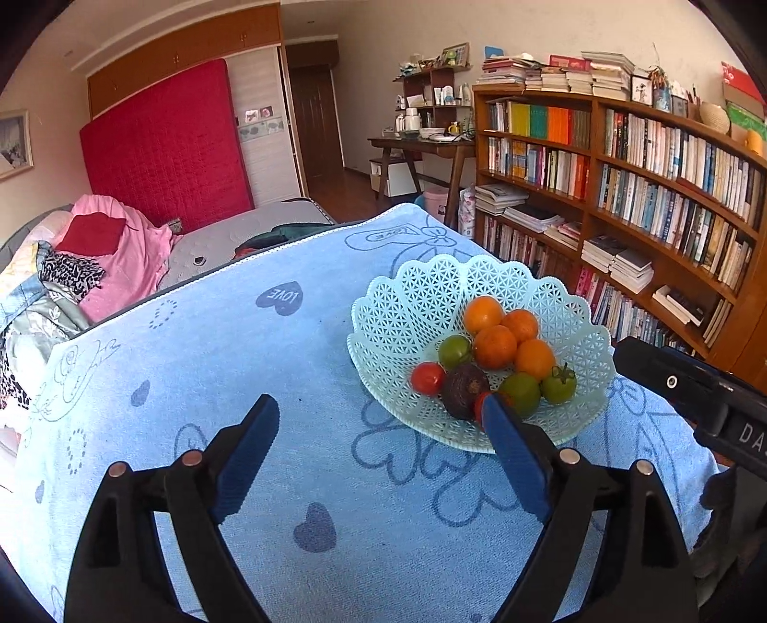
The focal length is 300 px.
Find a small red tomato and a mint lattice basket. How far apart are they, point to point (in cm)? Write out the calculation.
Small red tomato: at (427, 377), depth ≈ 21.9 cm
Mint lattice basket: at (406, 314), depth ≈ 28.0 cm
Gap in the image plane ≈ 4.9 cm
Depth gap = 28.0 − 21.9 = 6.1 cm
Total distance = √(gap in the image plane² + depth gap²) = √(4.9² + 6.1²) = 7.8 cm
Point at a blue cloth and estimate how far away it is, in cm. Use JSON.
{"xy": [360, 520], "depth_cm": 16.4}
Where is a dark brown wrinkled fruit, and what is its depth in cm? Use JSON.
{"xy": [467, 381], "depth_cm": 20.4}
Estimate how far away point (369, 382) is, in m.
0.175
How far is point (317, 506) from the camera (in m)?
0.172
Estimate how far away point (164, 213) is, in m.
2.241
